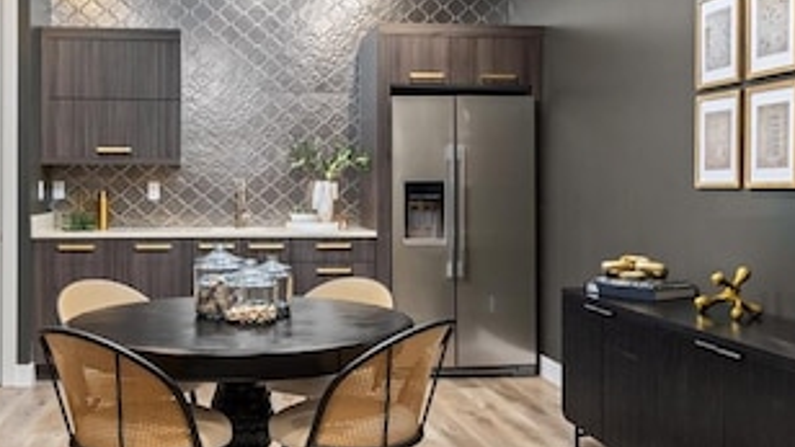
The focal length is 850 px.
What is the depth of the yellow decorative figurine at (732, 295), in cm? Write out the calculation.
Edge pixels: (694, 306), (761, 306)
Physical span ≈ 25.4 cm
Span in the image = 761 − 694 = 67 px
Distance = focal length × physical span ÷ span in the image = 850 × 25.4 ÷ 67 = 322.2 cm
